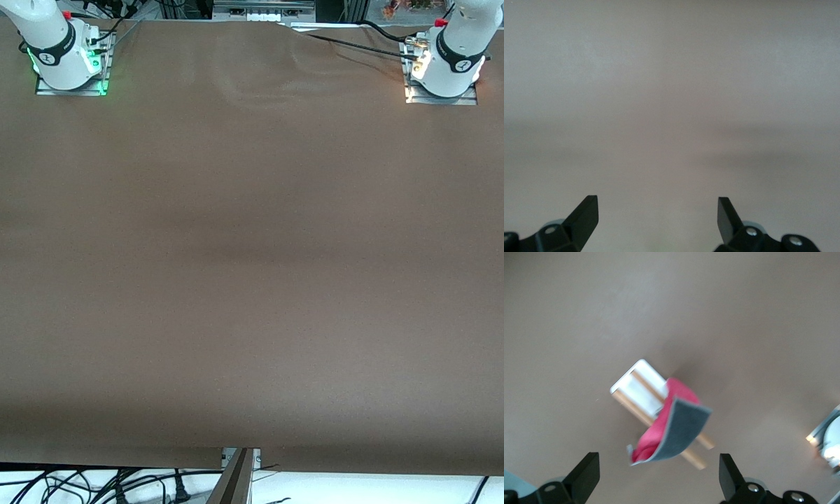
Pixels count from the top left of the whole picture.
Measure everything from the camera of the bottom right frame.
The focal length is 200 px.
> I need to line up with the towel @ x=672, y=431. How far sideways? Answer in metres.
0.008 meters right
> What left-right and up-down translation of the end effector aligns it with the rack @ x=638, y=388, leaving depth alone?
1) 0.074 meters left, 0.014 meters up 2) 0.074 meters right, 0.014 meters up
1
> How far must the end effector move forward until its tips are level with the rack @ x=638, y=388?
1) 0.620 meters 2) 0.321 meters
2
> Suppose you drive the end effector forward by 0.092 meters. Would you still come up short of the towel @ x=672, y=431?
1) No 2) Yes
2
